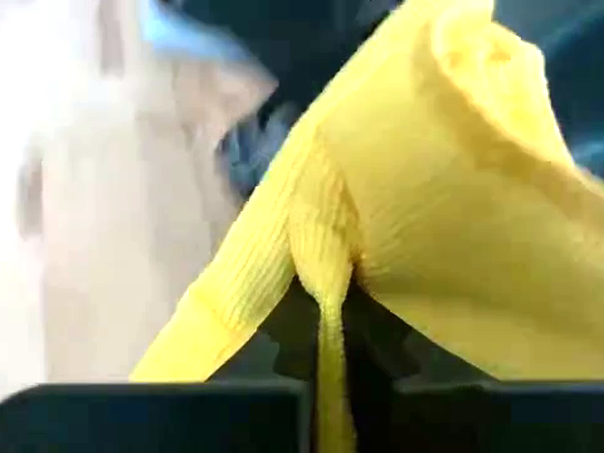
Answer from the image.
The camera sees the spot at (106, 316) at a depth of 148 mm.
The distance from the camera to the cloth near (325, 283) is 87 mm.
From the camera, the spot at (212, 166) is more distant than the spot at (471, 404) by 169 mm.
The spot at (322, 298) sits 85 mm from the camera.
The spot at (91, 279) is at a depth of 152 mm.
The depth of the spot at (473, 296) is 102 mm.
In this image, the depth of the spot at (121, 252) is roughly 163 mm.
